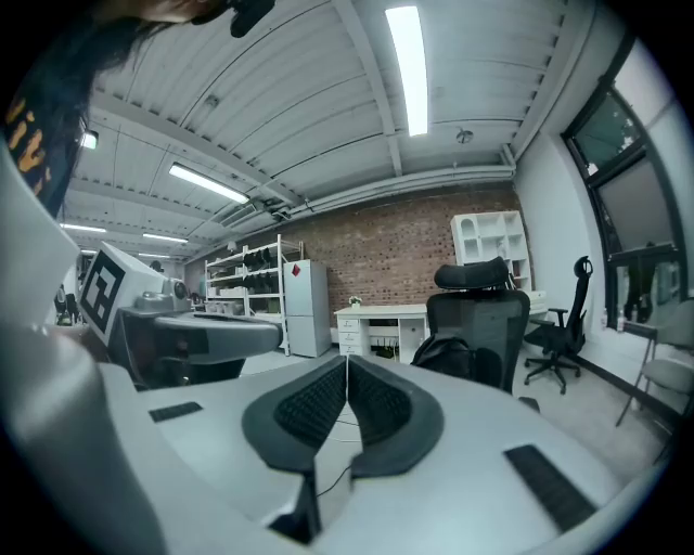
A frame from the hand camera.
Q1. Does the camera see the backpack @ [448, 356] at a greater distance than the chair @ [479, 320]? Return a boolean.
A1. false

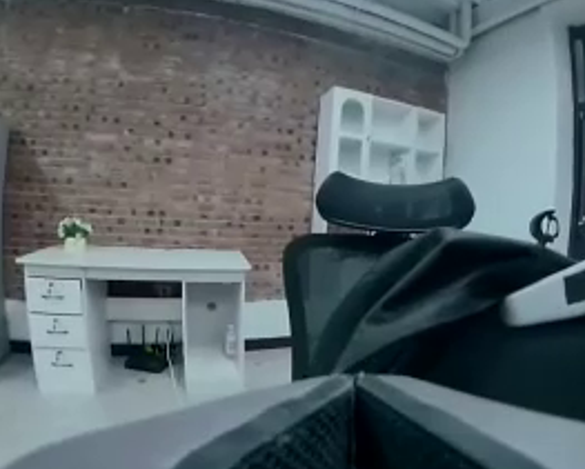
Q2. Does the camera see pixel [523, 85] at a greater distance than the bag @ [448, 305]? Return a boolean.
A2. true

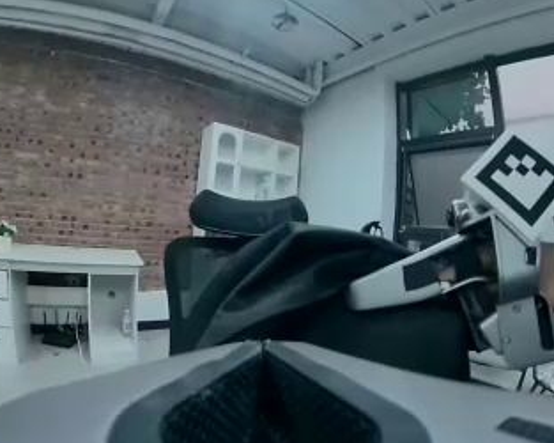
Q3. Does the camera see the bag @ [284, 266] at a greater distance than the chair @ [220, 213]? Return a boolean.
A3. false

